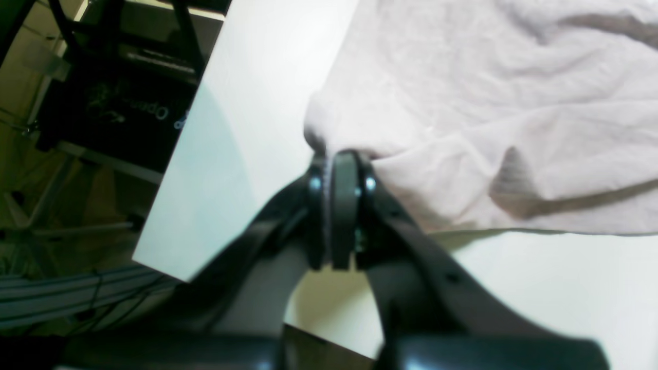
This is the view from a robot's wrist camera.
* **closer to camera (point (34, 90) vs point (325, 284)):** point (325, 284)
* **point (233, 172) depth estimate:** 0.283 metres
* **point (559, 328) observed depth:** 0.225 metres
